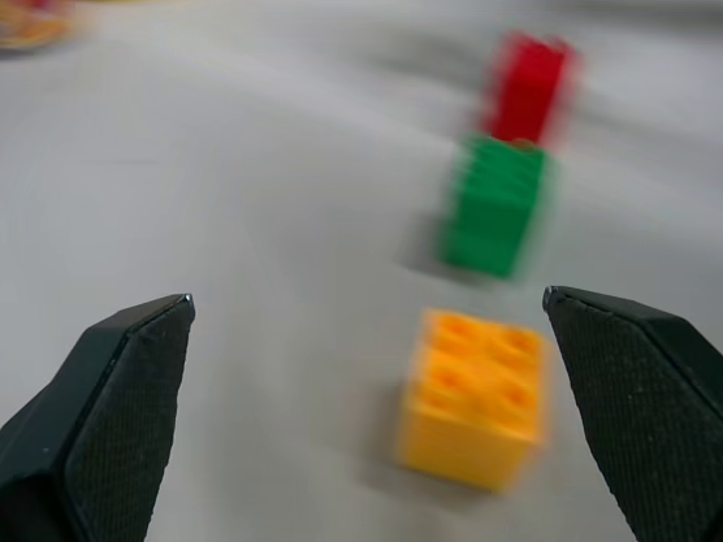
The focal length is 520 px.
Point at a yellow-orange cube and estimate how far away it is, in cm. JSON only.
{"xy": [476, 395], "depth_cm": 12.1}
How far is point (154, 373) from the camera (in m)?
0.080
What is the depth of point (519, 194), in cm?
16.7
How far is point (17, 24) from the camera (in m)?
0.299
